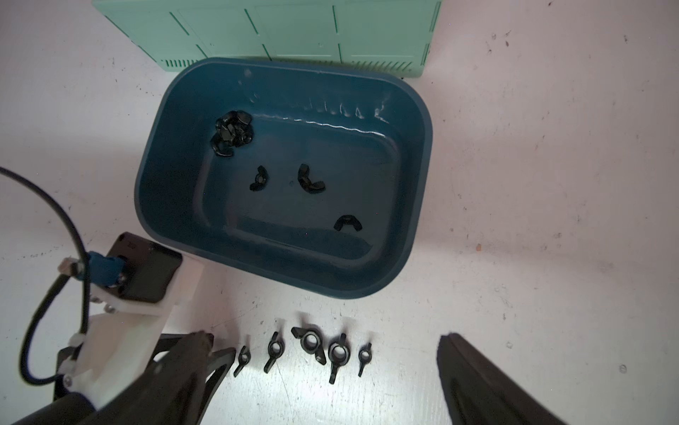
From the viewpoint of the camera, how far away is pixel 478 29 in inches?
9.81

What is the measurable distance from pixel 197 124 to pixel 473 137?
287mm

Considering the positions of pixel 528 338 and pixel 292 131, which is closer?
pixel 528 338

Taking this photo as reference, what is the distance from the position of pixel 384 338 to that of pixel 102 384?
0.205 metres

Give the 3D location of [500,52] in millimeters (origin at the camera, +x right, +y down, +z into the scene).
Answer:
(176, -152, 242)

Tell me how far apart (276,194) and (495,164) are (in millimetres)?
220

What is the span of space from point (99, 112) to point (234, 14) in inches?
10.00

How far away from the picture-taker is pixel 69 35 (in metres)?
0.366

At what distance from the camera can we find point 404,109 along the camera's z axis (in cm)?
19.9

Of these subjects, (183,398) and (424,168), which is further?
(424,168)

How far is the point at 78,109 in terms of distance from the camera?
1.104ft

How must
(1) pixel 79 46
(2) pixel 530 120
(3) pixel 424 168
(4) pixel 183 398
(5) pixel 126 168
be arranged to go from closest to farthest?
(4) pixel 183 398 → (3) pixel 424 168 → (2) pixel 530 120 → (5) pixel 126 168 → (1) pixel 79 46

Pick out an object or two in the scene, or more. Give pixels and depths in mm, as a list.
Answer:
- dark teal plastic storage box (419,121): 184 mm

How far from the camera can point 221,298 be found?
0.254 metres

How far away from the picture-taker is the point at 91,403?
14.1 centimetres

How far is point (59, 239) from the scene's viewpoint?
12.03 inches

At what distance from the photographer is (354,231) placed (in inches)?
9.34

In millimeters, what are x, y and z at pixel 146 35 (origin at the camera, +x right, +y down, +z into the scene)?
(-203, -185, 265)
